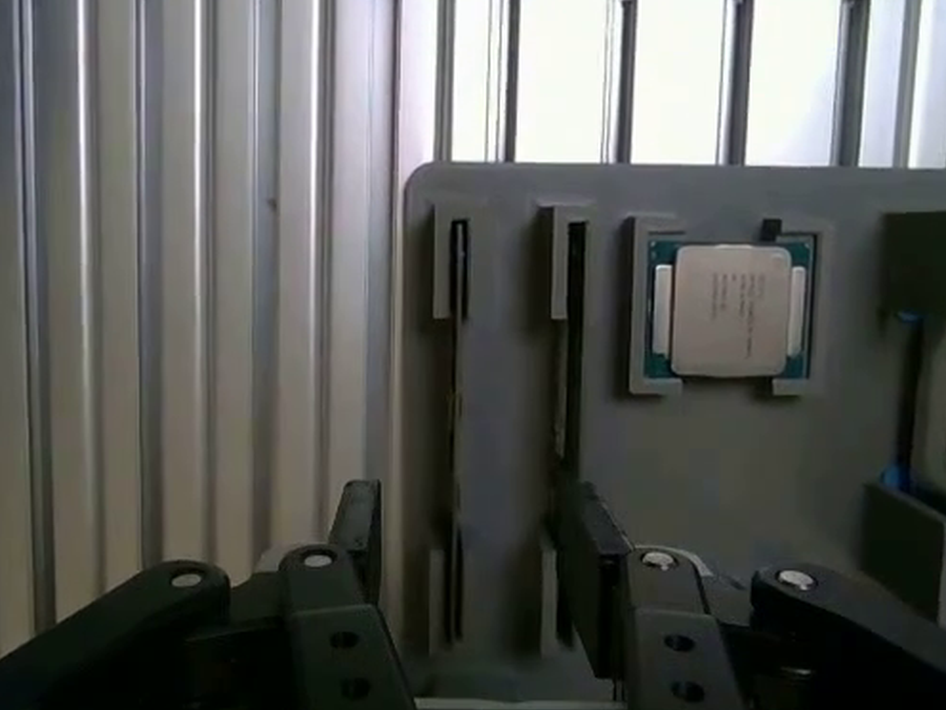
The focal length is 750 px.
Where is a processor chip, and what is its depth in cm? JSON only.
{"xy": [729, 287], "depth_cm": 23.8}
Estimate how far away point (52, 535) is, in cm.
26.9
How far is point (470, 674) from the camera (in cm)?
26.4
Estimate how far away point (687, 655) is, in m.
0.079
